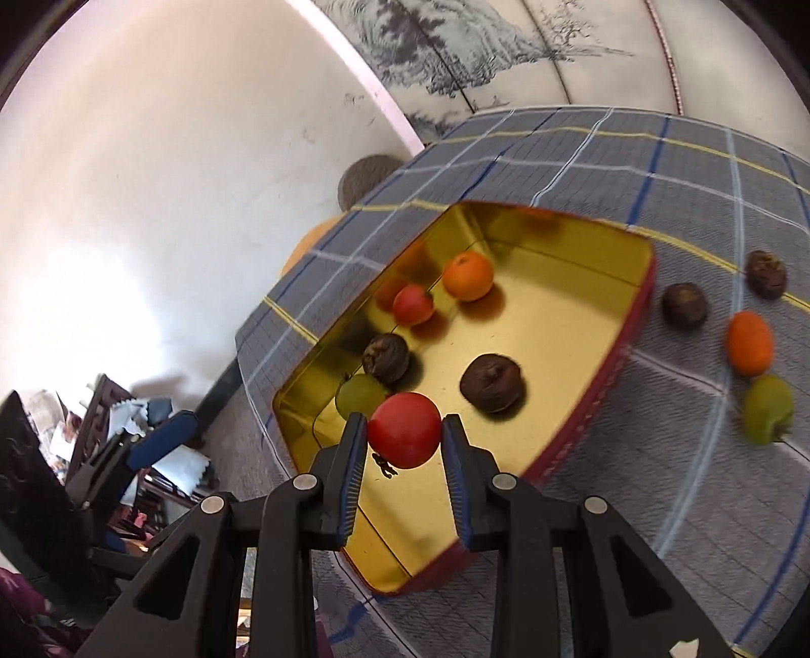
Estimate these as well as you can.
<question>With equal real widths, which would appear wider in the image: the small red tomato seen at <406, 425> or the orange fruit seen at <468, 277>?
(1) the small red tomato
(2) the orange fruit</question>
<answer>(1)</answer>
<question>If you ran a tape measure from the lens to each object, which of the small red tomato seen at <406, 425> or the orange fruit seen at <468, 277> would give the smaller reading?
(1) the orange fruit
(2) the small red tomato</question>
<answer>(2)</answer>
